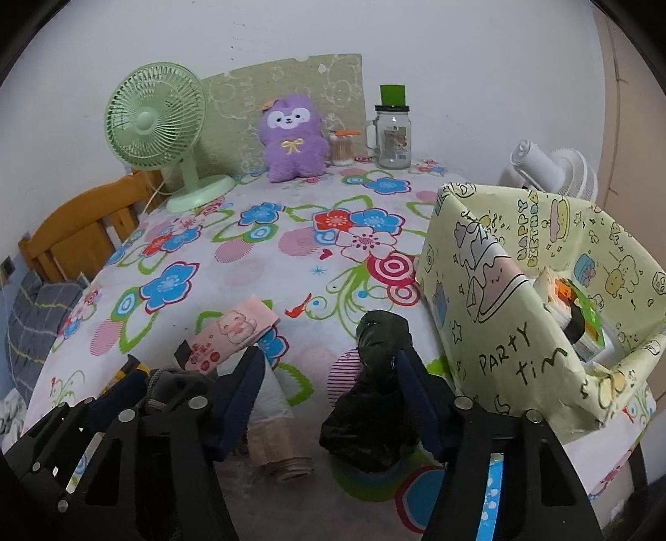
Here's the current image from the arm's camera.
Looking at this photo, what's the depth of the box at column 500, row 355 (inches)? 3.5 inches
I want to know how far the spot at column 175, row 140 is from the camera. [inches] 13.9 inches
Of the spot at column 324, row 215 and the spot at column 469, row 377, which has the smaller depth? the spot at column 469, row 377
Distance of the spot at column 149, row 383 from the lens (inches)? 4.6 inches
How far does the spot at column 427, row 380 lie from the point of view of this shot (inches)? 3.3 inches
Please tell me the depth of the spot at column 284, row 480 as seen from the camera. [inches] 4.2 inches
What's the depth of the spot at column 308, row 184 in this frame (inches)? 18.4 inches
